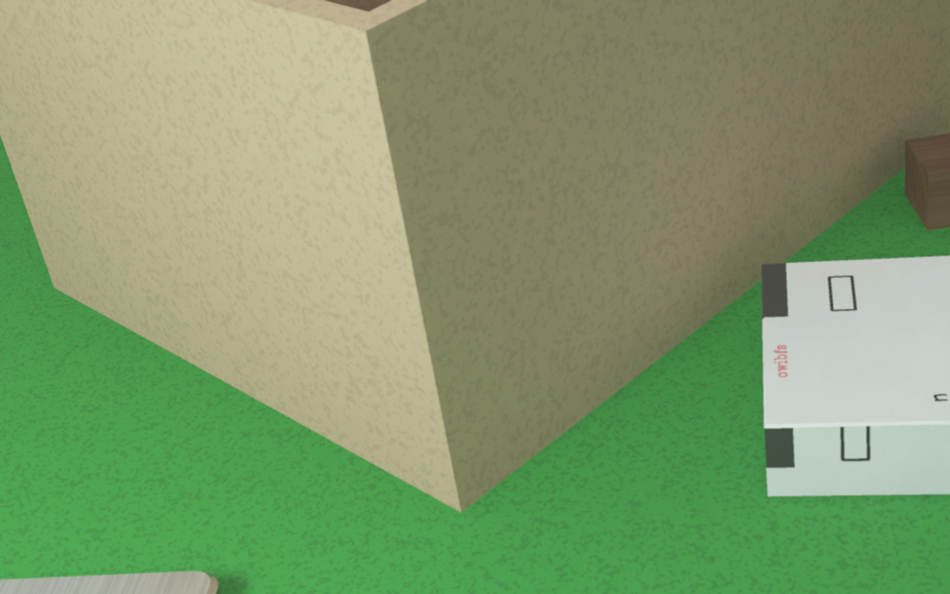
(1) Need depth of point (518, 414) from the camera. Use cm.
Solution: 49.1 cm
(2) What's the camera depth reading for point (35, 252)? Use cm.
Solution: 68.6 cm
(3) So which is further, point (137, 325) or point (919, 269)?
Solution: point (137, 325)
